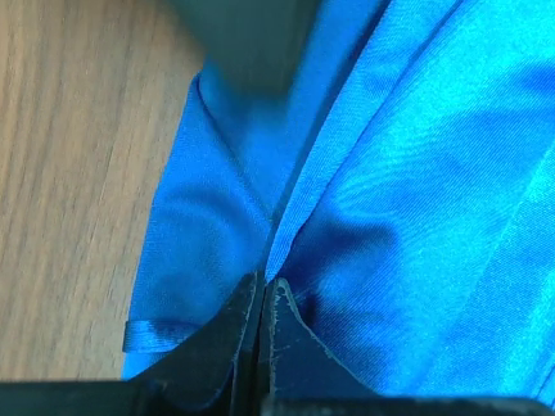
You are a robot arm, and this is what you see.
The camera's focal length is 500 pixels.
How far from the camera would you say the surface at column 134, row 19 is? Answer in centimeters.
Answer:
roughly 15.2cm
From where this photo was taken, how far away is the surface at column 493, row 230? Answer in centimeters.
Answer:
roughly 14.5cm
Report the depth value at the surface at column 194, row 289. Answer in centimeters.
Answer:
roughly 14.7cm
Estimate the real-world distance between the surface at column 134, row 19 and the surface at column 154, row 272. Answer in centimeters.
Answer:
roughly 7.7cm
